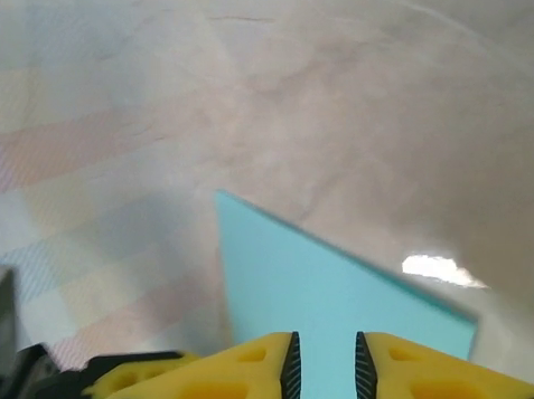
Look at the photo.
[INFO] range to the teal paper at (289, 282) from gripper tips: 5.0 centimetres.
